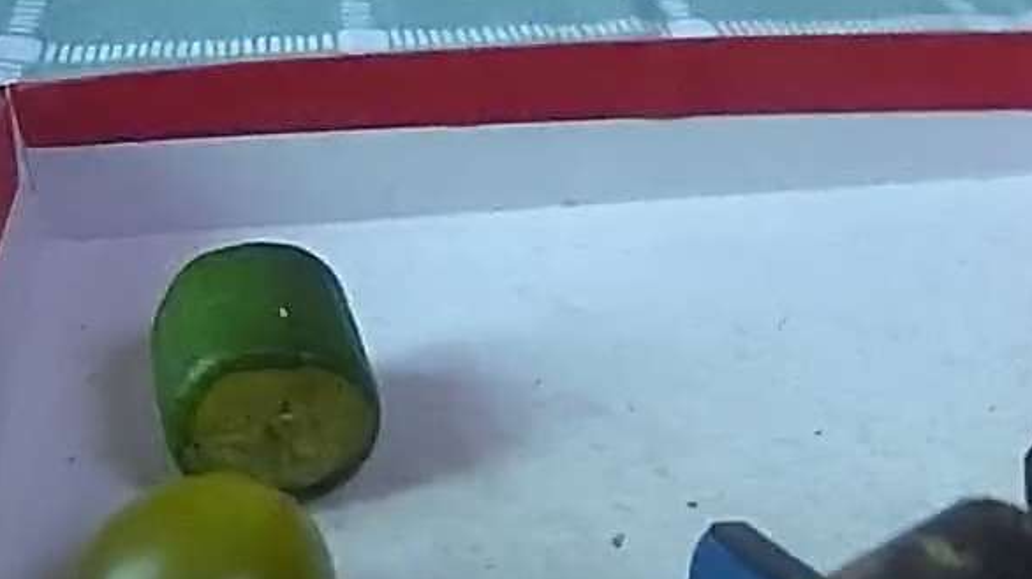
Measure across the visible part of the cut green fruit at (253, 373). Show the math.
Actual size ≈ 3.0 cm
Edges: (158, 393), (363, 352)
Size in the image = sqrt((363 - 158)^2 + (393 - 352)^2) = 209 px
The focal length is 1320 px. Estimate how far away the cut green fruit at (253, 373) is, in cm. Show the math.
Depth = focal length * actual size / size in the image = 1320 * 3.0 / 209 = 18.9 cm
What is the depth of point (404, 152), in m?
0.258
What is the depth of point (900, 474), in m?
0.198
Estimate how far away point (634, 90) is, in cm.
25.7
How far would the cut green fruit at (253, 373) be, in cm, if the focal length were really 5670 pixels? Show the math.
Depth = focal length * actual size / size in the image = 5670 * 3.0 / 209 = 81.4 cm
